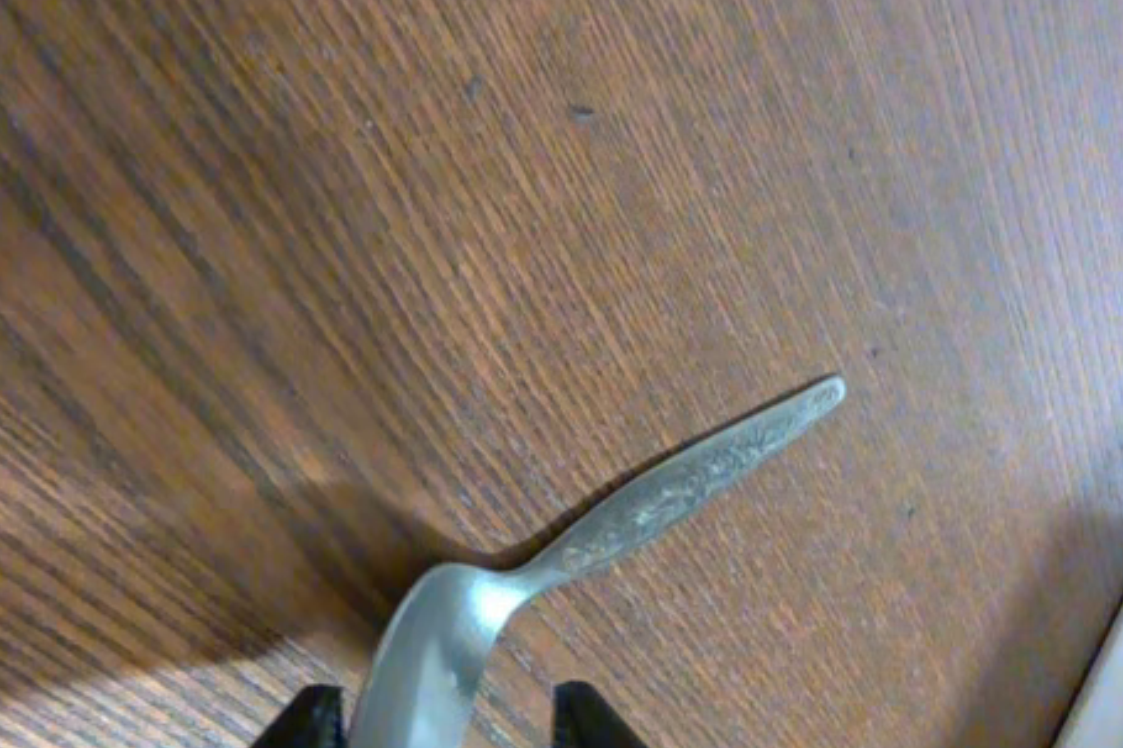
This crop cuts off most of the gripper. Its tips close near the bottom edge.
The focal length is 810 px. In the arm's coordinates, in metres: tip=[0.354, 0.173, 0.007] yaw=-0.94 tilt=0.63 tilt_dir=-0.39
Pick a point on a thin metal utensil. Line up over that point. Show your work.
Thin metal utensil: pixel (465, 598)
Going straight down, the gripper lands at: (374, 665)
Error right in the image ≈ 0.015 m
Error up in the image ≈ 0.007 m
Image right, in the arm's axes = (cos(yaw), sin(yaw)) = (cos(-0.94), sin(-0.94)) = (0.590, -0.808)
Image up, in the arm's axes = (-sin(yaw), cos(yaw)) = (0.808, 0.590)
Move = error right × image right + error up × image up = 0.015 × (0.590, -0.808) + 0.007 × (0.808, 0.590) = (0.015, -0.008) m
New position = tip + move = (0.354, 0.173) + (0.015, -0.008) = (0.369, 0.165) m
Length of the move = √(0.015² + (-0.008)²) = 0.017 m
Lined up to begin with (within 0.02 m)? 0.017 < 0.02, so yes
